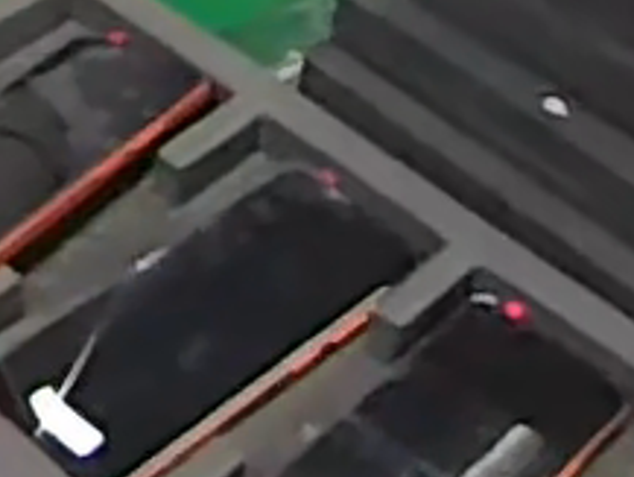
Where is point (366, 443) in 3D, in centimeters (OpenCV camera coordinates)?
(1.9, 7.7, 64.9)

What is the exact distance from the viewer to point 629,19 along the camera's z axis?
68.3cm

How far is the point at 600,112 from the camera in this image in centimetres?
70.0

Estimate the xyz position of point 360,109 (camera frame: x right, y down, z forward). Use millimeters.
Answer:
(19, -55, 755)

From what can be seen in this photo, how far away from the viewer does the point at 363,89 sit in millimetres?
756

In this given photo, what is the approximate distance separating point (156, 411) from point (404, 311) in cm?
10.5

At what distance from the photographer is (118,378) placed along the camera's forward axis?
2.119 ft

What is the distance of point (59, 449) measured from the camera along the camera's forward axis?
621 millimetres

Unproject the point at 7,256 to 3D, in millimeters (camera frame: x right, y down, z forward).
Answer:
(-117, 7, 659)

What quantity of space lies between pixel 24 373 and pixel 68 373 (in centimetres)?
1.6

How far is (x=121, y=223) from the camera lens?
0.714 metres

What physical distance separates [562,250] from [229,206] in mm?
137

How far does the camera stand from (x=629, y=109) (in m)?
0.693

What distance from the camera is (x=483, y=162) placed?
28.70 inches

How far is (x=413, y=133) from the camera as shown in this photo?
74.2 centimetres

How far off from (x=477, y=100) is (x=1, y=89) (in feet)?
0.668

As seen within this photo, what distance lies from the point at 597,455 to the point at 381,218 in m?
0.135

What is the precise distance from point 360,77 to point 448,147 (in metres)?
0.052
